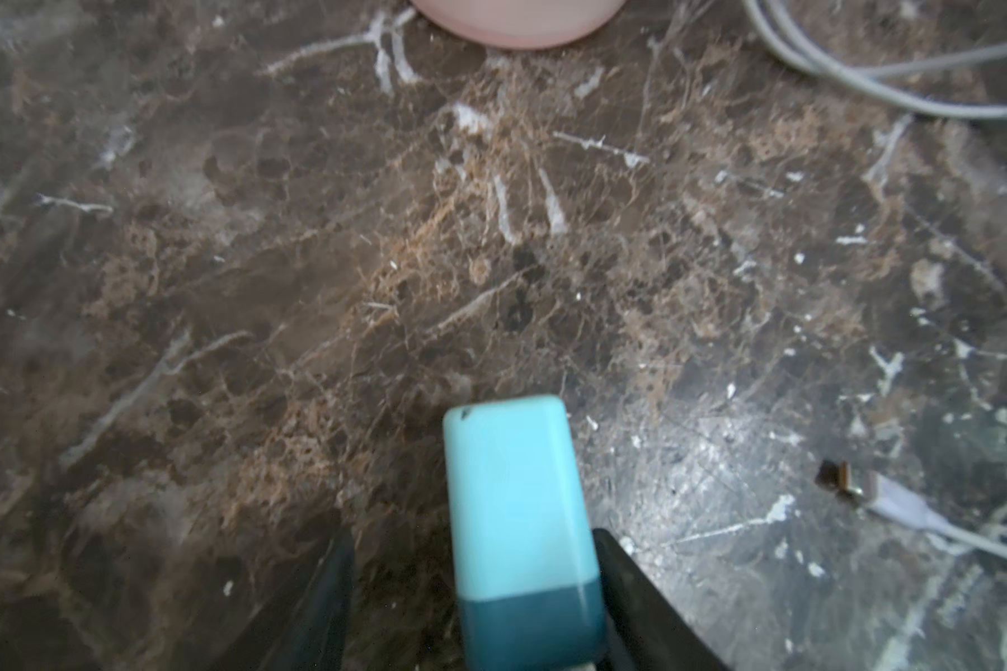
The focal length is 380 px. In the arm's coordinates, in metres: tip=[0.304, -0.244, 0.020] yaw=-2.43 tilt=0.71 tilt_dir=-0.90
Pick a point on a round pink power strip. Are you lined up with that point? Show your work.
Round pink power strip: at (509, 24)
Going straight down, the gripper lands at: (466, 546)
Gap right in the image ~ 0.015 m
Gap up in the image ~ 0.156 m
Image right, in the arm's axes = (cos(yaw), sin(yaw)) = (cos(-2.43), sin(-2.43)) = (-0.757, -0.653)
Image up, in the arm's axes = (-sin(yaw), cos(yaw)) = (0.653, -0.757)
Move = gap right * image right + gap up * image up = 0.015 * (-0.757, -0.653) + 0.156 * (0.653, -0.757) = (0.091, -0.128) m
Goal = tip + move = (0.304, -0.244) + (0.091, -0.128) = (0.395, -0.372) m
Distance to move = sqrt(0.091**2 + (-0.128)**2) = 0.157 m
Lined up (within 0.02 m)? 0.157 >= 0.02, so no
